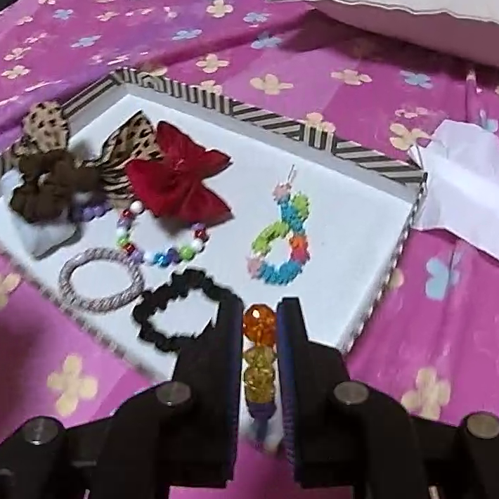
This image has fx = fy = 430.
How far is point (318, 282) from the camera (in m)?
0.289
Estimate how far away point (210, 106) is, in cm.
39.6
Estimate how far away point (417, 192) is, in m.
0.320
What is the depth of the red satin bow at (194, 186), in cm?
32.5
